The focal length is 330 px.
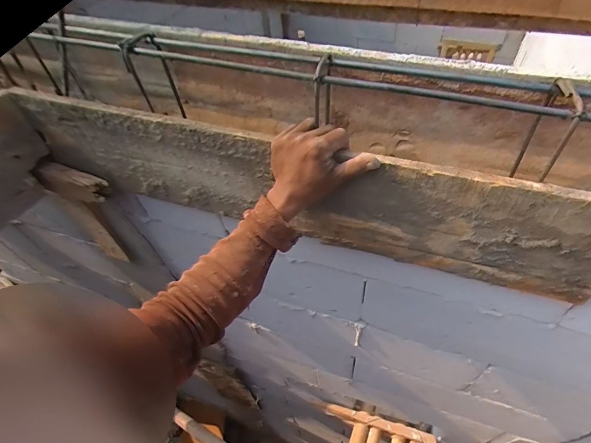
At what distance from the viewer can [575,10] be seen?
875 millimetres

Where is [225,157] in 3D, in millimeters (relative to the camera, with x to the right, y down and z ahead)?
(-97, -89, 489)

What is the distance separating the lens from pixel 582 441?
2.431 ft

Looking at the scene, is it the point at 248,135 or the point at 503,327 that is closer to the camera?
the point at 248,135

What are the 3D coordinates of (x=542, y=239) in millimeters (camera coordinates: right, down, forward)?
(297, 22, 371)

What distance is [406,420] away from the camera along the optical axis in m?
1.244

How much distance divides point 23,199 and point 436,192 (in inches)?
27.39

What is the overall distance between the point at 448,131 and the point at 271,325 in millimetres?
695

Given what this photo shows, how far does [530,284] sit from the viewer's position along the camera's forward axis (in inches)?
16.92

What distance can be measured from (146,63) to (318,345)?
2.447ft

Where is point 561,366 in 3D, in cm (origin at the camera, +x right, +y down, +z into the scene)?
(49.9, 27.2, 55.8)

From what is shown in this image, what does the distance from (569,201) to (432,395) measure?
766 mm

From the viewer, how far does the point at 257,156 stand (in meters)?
0.465

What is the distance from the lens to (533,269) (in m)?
0.410

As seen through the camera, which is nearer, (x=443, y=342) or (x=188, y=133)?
(x=188, y=133)

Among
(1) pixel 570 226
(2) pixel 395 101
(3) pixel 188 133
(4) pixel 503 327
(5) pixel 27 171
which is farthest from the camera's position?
(5) pixel 27 171

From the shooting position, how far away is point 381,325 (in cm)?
70.9

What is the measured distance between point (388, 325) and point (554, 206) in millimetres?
439

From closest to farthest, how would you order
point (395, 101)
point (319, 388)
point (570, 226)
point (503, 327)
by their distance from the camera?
point (570, 226)
point (395, 101)
point (503, 327)
point (319, 388)

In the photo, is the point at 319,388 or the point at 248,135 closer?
the point at 248,135

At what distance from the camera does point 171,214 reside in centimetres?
68.3

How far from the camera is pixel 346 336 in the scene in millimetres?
806

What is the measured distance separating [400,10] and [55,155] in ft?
3.216
